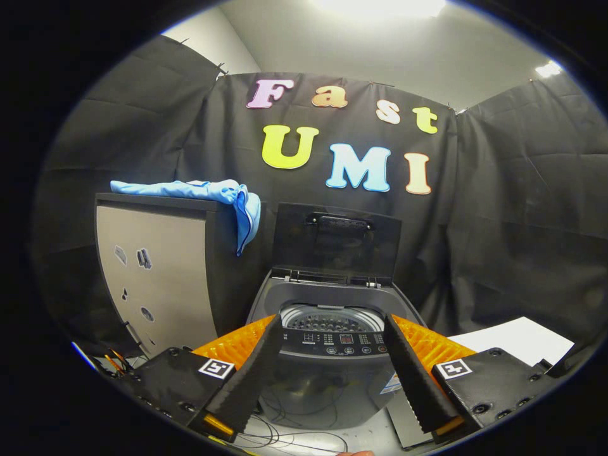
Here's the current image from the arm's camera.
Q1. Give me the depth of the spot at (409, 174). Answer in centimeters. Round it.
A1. The estimated depth of the spot at (409, 174) from the camera is 107 cm.

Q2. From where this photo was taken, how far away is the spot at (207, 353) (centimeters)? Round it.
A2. The distance between the lens and the spot at (207, 353) is 8 cm.

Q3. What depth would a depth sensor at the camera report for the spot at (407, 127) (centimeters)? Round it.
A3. The distance from the camera to the spot at (407, 127) is 106 cm.

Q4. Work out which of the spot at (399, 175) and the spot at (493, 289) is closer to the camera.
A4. Between the spot at (399, 175) and the spot at (493, 289), the one closer to the camera is the spot at (493, 289).

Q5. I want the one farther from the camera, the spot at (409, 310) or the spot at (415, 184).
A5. When the spot at (409, 310) and the spot at (415, 184) are compared by camera distance, the farther is the spot at (415, 184).

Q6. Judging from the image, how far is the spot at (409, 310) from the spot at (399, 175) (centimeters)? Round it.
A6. The spot at (409, 310) and the spot at (399, 175) sit about 93 cm from each other.

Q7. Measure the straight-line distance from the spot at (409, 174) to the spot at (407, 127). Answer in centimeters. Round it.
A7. The distance from the spot at (409, 174) to the spot at (407, 127) is 38 cm.

